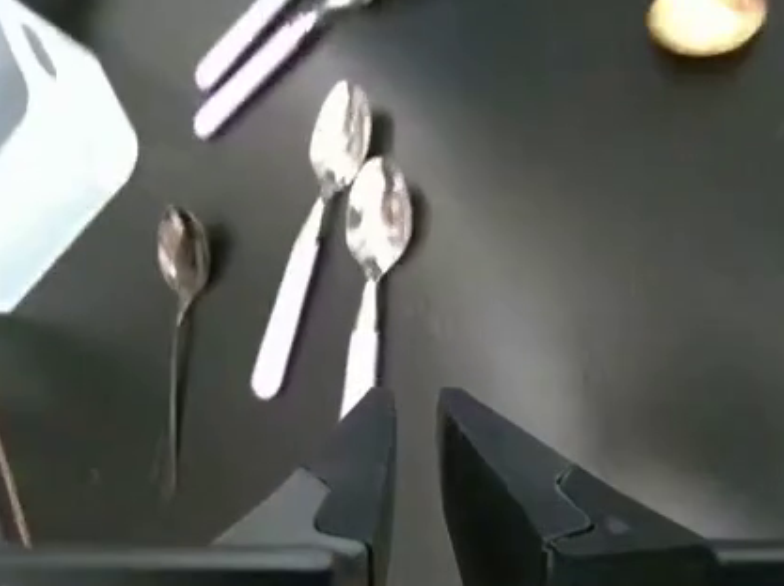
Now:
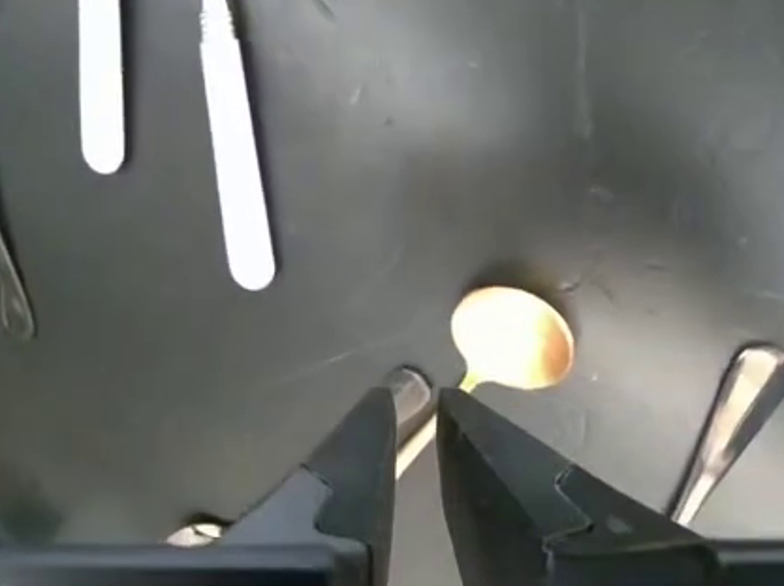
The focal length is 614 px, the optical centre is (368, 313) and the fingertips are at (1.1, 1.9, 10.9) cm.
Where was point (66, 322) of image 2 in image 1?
[198, 488]
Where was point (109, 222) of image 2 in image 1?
[256, 430]
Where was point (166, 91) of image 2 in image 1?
[321, 357]
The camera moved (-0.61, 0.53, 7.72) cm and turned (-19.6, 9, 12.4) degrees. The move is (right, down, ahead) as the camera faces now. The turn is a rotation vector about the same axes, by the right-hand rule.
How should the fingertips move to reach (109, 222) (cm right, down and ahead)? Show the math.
Match in image 1: (256, 430)
Lens distortion: small
Without the rotation = (256, 430) rotated by (19.6, -9, -12.4) degrees = (160, 252)
Parallax in x = 160 - 109 = 51 px
Pixels from centre = 160 - 368 = -208 px
Depth = (focal length * move right - pixels from centre * move ahead) / parallax = (614 * (-0.61) - (-208) * 7.72) / 51 = (-374.54 - (-1605.76)) / 51 = 1231.22 / 51 = 24.1 cm
Right of the camera = (x - centre x) * depth / focal length = (109 - 368) * 24.1 / 614 = -10.2 cm
Down from the camera = (y - centre y) * depth / focal length = (222 - 313) * 24.1 / 614 = -3.6 cm
From the fingertips = (right, down, depth) - fingertips = (-10.2, -3.6, 24.1) - (1.1, 1.9, 10.9) = (-11.3, -5.5, 13.2) cm
Would the fingertips close on that exact spot? no
